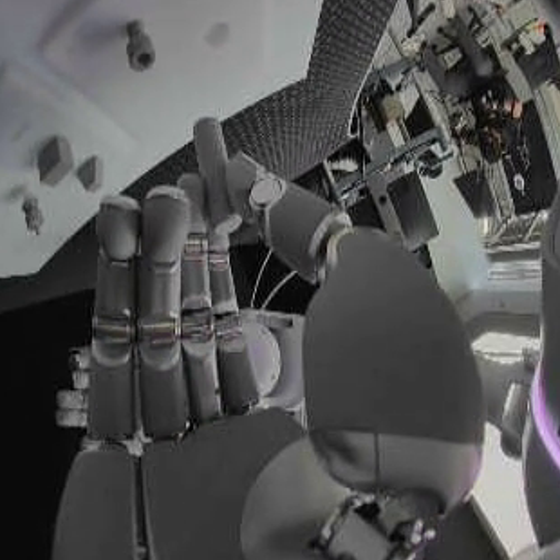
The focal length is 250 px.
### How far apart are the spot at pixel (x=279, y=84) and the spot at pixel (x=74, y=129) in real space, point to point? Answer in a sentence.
The vector from the spot at pixel (x=279, y=84) to the spot at pixel (x=74, y=129) has a length of 7.1 inches.

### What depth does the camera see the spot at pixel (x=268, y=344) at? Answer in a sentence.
The spot at pixel (x=268, y=344) is at a depth of 11.5 inches.

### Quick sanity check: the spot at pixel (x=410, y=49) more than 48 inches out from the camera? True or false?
true

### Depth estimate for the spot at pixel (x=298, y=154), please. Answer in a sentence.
By my estimate, the spot at pixel (x=298, y=154) is 17.8 inches from the camera.

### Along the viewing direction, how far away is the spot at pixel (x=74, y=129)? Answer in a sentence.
The distance between the lens and the spot at pixel (x=74, y=129) is 4.2 inches.

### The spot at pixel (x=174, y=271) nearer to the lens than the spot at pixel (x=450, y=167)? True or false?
true

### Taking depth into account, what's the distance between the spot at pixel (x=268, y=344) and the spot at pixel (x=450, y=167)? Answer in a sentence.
The vector from the spot at pixel (x=268, y=344) to the spot at pixel (x=450, y=167) has a length of 124.4 inches.

